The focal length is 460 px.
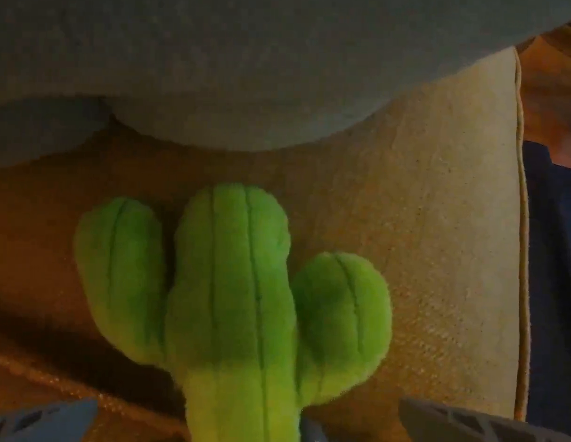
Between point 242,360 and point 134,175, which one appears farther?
point 134,175

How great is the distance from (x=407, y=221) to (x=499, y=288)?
72 millimetres

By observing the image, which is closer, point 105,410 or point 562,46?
point 105,410

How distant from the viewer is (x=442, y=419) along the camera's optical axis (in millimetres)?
94

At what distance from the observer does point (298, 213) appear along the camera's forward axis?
0.585ft

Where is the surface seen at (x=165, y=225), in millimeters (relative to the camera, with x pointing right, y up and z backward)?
(-41, -1, -158)

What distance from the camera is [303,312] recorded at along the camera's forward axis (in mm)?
139

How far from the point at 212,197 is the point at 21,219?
8.1cm

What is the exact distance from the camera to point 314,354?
130mm

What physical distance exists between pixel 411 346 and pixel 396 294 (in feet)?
0.070

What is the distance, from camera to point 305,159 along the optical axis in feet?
0.630

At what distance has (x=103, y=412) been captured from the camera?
0.434 ft

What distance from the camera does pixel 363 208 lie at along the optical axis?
0.632 ft

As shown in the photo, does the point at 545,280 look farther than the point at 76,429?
Yes

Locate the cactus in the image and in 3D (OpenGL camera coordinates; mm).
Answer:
(234, 333), at (-13, -30, -123)

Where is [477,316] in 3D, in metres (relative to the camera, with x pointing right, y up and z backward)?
(0.088, -0.042, -0.206)

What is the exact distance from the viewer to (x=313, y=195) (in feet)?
0.608

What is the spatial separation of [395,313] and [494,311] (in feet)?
0.229
